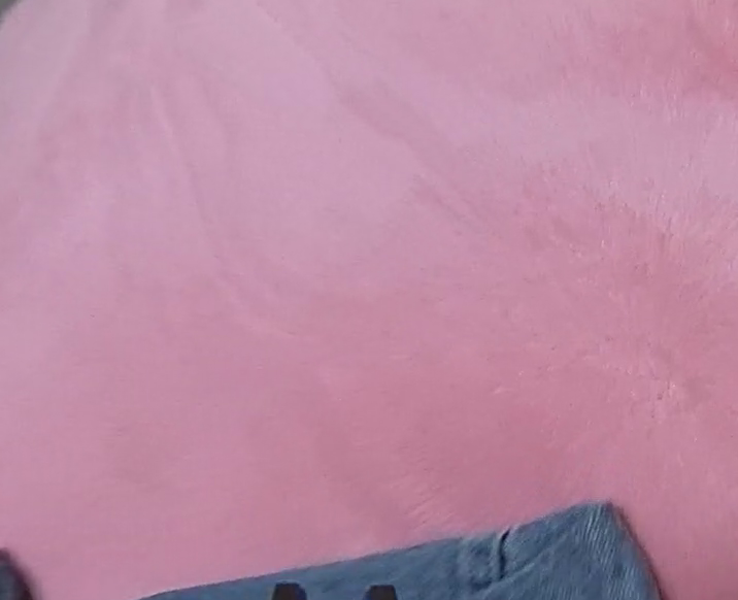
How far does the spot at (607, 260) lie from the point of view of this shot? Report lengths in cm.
17.0 cm or so.
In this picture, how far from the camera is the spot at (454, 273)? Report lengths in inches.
7.7 in or so.
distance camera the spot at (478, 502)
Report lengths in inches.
Estimated at 6.2 in.
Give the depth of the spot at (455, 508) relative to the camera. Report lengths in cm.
16.0 cm or so.
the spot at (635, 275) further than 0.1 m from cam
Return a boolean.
True
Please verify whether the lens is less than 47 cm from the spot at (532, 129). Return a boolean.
True
